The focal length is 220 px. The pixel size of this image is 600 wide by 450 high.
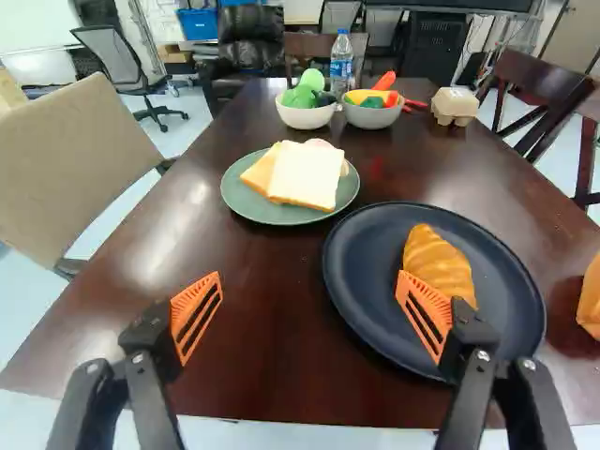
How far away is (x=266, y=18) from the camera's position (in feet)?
6.87

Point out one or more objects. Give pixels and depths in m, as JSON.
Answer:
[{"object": "golden ridged croissant", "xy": [439, 265], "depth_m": 0.246}, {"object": "dark blue plate", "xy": [370, 323], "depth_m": 0.237}, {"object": "egg carton", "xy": [455, 105], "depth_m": 0.594}, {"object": "bottle", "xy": [341, 61], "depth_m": 0.616}, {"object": "green plate", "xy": [239, 202], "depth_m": 0.389}]

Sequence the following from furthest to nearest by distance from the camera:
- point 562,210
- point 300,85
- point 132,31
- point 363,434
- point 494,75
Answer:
point 132,31 → point 494,75 → point 300,85 → point 562,210 → point 363,434

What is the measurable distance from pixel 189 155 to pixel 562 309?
69.7 cm

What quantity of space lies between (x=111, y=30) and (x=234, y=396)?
2.54m

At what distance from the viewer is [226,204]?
39.6 cm

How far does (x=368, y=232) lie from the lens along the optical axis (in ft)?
1.10

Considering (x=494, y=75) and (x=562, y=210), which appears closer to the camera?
(x=562, y=210)

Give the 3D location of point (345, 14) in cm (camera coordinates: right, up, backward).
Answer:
(37.3, 224.9, -223.5)

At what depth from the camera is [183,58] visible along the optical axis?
2.96 m

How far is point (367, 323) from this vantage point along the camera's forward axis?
0.774 ft

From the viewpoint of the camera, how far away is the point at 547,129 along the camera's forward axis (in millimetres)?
585

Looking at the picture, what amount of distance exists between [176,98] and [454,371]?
4.41 metres

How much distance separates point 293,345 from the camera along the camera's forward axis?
0.23 meters

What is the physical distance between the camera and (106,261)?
0.31m

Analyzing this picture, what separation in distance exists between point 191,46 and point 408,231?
3.84m

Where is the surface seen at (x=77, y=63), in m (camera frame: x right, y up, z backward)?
(-3.524, 2.605, -3.209)

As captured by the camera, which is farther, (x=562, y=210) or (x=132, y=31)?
(x=132, y=31)
